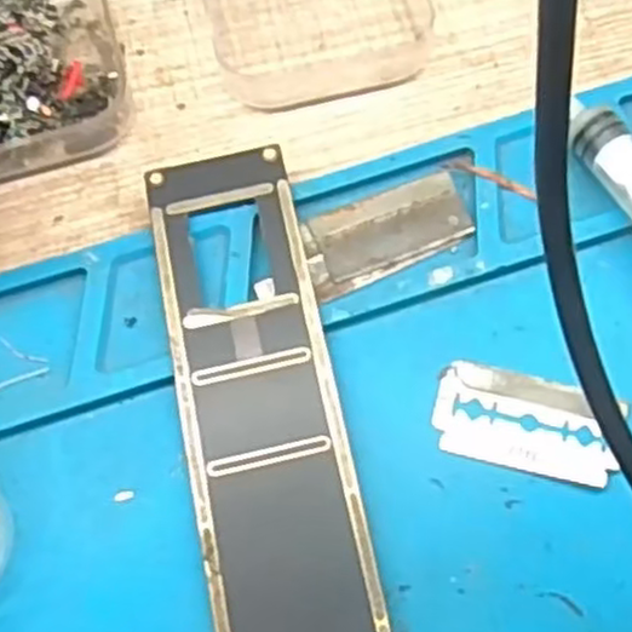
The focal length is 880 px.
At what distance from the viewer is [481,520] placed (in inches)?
7.71

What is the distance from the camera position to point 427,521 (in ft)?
0.65

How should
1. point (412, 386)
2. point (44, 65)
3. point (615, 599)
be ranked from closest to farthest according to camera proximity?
point (615, 599) → point (412, 386) → point (44, 65)

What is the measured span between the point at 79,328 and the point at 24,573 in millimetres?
57

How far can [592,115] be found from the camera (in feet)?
0.71

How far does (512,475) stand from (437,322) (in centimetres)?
4.0

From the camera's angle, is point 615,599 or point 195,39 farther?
point 195,39

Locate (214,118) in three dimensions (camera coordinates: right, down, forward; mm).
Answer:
(-29, -56, 250)

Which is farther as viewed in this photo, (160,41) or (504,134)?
(160,41)

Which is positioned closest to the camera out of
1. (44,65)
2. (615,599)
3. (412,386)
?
(615,599)

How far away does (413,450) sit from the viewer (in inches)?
7.94

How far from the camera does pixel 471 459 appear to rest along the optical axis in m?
0.20

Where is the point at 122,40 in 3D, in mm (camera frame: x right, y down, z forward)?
(-57, -82, 260)

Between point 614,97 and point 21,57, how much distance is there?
159 millimetres

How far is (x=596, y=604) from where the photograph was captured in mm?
187

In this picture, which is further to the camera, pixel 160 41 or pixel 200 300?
pixel 160 41

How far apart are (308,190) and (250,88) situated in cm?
4.4

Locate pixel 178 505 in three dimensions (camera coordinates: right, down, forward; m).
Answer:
(-0.031, 0.042, 0.201)

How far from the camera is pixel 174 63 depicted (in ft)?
0.85

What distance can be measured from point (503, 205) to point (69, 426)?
4.68 inches

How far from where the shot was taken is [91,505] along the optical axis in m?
0.20

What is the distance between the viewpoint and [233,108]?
25.1cm
